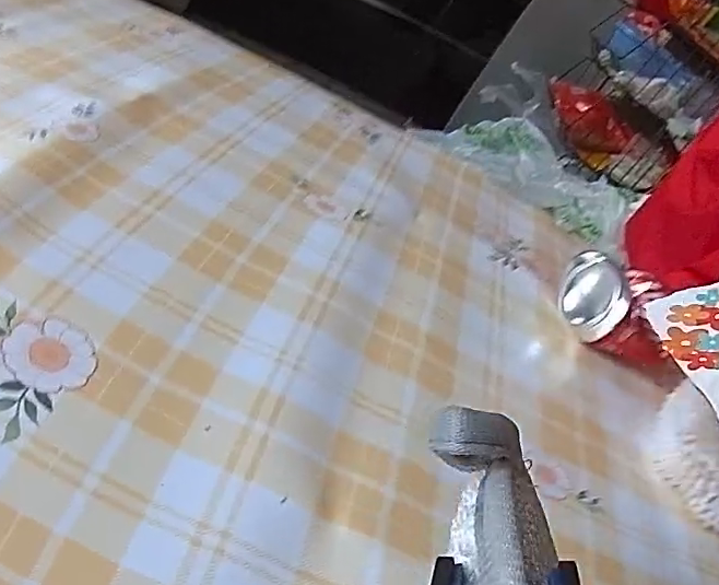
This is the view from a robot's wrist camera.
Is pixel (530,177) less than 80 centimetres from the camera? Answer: no
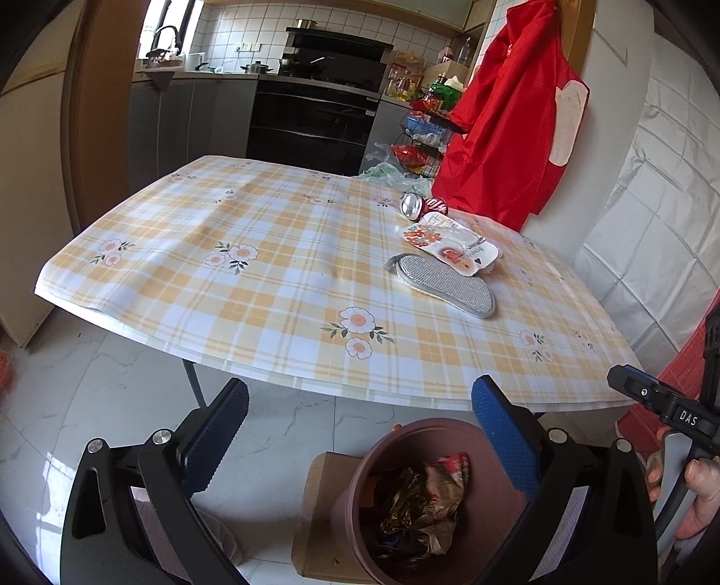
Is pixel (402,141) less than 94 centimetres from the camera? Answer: no
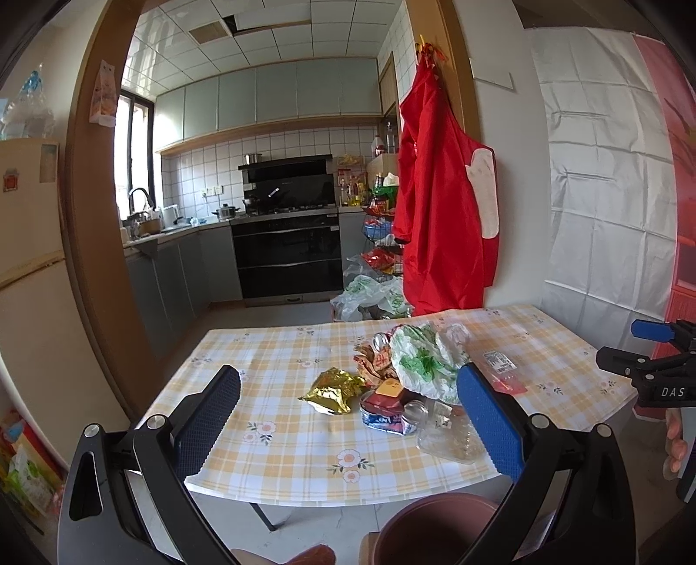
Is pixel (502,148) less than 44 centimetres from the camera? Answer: no
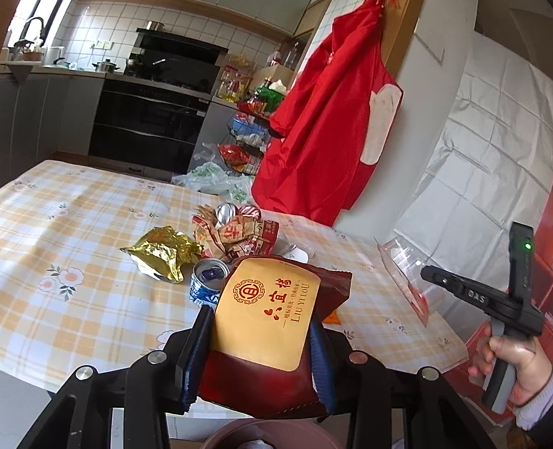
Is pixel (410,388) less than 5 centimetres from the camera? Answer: no
